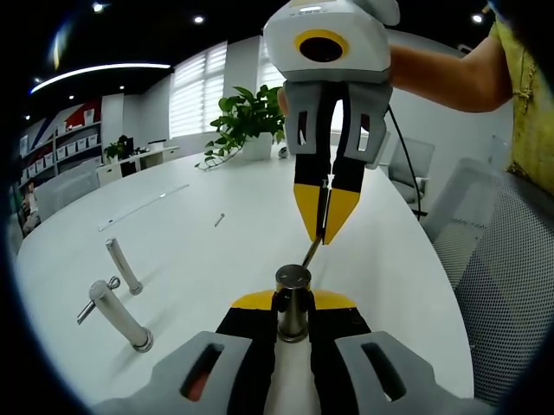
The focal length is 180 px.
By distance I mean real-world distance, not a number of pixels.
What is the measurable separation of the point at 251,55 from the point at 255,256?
3055 mm

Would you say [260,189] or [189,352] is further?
[260,189]

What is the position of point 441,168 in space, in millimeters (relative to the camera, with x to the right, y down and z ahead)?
(1900, -537, 1668)

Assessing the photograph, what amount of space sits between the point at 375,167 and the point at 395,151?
1.917 metres

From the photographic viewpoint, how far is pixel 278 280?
94 mm

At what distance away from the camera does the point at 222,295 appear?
0.150 m

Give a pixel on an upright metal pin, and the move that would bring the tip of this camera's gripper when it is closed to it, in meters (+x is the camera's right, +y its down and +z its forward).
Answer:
[293,298], offset (-0.002, -0.011, -0.025)

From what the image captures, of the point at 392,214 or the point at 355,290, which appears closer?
the point at 355,290

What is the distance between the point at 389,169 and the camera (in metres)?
1.684

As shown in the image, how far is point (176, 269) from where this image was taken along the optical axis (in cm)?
17.1

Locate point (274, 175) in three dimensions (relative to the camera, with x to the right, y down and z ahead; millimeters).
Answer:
(-48, -110, 553)

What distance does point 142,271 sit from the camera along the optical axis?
156 millimetres

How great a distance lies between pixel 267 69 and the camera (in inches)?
80.65

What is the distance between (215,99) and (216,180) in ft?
9.748

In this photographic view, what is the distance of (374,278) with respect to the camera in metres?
0.171

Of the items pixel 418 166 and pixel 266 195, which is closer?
pixel 266 195

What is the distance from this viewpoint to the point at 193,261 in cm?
18.8

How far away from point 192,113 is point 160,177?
3.202 meters
